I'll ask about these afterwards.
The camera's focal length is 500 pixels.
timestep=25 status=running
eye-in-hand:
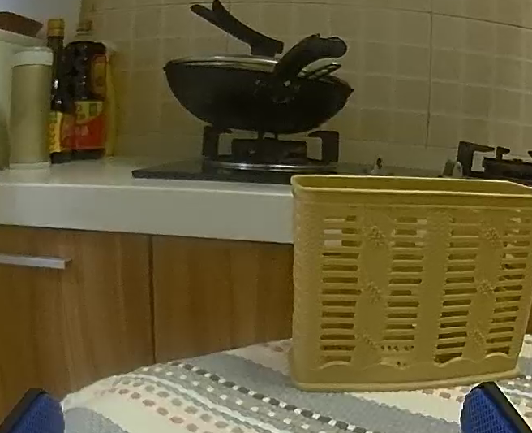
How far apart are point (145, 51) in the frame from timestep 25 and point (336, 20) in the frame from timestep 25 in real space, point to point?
Approximately 439 millimeters
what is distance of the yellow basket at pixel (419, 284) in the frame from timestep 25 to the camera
Approximately 329 millimeters
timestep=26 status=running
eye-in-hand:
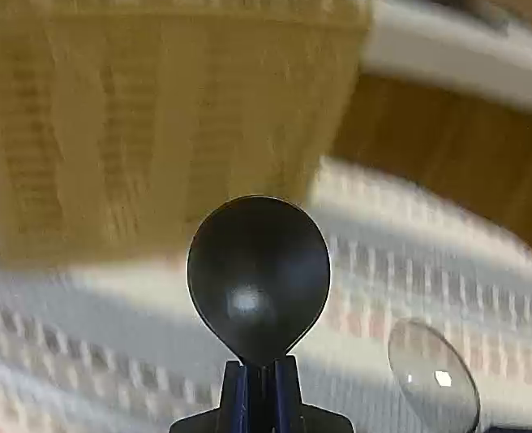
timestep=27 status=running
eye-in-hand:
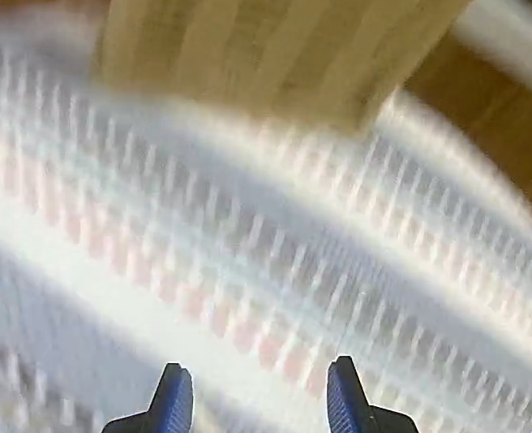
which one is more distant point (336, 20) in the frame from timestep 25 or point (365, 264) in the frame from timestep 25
Point (336, 20) in the frame from timestep 25
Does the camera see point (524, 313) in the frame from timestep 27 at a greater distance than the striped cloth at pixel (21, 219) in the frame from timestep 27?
Yes
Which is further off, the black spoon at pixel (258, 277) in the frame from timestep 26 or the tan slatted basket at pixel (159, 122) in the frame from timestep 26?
The tan slatted basket
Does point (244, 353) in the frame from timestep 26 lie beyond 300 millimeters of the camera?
No
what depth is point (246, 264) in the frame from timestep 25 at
Approximately 536 millimeters
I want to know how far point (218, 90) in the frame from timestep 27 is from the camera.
Approximately 273 millimeters
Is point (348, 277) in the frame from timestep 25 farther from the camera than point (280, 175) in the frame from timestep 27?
Yes
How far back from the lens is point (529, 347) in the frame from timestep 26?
Approximately 279 millimeters
